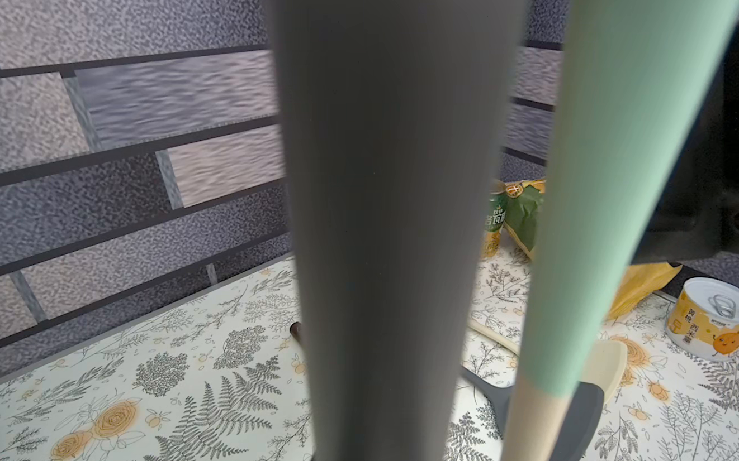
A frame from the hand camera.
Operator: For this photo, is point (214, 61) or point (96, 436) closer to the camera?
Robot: point (96, 436)
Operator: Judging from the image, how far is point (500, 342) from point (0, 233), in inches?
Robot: 23.3 in
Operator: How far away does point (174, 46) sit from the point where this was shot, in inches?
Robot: 18.1 in
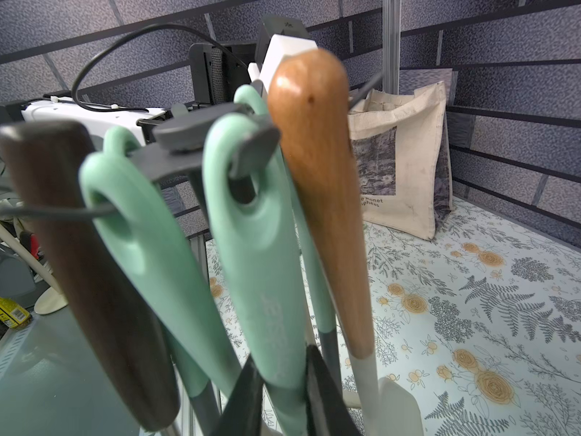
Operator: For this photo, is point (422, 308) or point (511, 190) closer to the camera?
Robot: point (422, 308)
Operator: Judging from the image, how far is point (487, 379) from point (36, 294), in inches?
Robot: 42.6 in
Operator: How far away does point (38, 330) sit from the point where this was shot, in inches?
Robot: 23.5 in
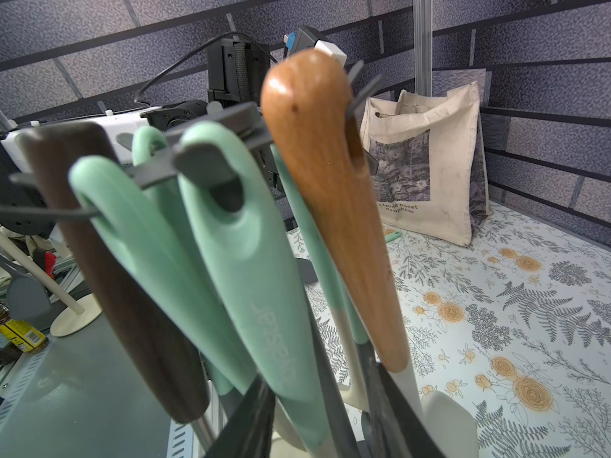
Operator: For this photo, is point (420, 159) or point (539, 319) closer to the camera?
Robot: point (539, 319)
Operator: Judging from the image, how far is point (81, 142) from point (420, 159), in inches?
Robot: 24.1 in
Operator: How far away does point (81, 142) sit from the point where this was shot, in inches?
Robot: 2.8 in
